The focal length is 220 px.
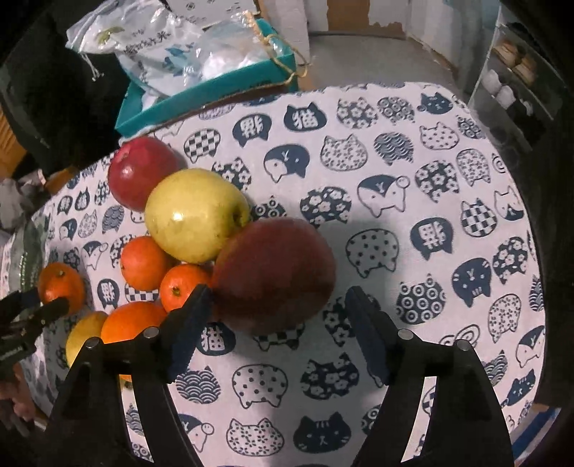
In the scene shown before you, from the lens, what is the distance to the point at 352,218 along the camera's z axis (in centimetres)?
16.8

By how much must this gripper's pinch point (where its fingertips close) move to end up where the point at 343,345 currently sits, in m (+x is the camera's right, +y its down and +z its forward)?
(0.046, 0.043, 0.008)

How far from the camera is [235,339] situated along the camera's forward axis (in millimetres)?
151

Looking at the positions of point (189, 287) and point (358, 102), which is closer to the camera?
point (189, 287)

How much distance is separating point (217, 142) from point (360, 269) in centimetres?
17.2

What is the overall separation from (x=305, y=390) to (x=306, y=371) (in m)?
0.015

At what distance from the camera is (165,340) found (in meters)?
0.067

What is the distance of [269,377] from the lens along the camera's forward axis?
5.37 inches

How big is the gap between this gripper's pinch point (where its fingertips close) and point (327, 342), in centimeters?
5.4

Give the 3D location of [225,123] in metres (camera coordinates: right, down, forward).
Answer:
(-0.052, -0.109, 0.199)

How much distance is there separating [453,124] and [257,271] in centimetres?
23.3

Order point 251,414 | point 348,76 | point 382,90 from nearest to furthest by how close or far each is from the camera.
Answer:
point 251,414 → point 382,90 → point 348,76

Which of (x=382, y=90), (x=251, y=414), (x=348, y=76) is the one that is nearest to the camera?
(x=251, y=414)

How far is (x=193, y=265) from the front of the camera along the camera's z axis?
0.484 feet

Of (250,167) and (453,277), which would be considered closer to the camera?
(453,277)

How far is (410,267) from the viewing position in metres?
0.143

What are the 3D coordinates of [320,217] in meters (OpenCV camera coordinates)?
(0.034, -0.012, 0.173)

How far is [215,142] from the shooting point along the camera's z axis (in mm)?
200

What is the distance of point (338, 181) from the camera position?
177 mm

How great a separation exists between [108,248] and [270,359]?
0.666 ft

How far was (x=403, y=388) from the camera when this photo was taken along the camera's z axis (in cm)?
4.0

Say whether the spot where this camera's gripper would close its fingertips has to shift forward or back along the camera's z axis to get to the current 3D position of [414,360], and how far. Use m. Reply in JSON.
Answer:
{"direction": "back", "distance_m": 0.080}

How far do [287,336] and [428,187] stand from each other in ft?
0.546

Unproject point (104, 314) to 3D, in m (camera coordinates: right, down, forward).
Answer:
(-0.161, 0.076, 0.150)

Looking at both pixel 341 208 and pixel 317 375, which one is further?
pixel 341 208

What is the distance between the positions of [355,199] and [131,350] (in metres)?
0.176

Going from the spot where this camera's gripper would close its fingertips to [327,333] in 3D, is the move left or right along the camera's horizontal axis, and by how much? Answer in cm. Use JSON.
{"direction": "right", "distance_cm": 3.4}
